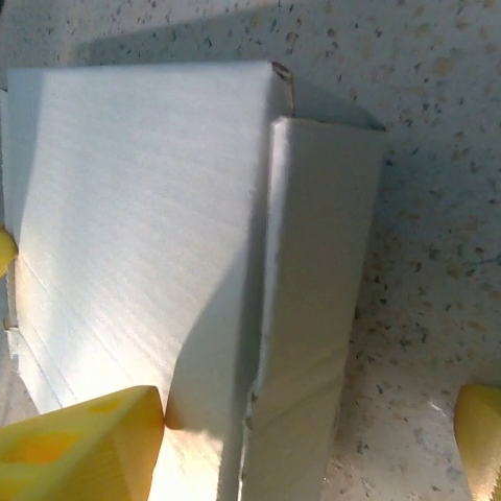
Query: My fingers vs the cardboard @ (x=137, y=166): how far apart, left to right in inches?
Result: 1.6 inches to the left
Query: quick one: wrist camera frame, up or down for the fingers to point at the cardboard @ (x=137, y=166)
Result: Up
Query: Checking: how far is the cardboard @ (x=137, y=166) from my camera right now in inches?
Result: Approximately 3.8 inches
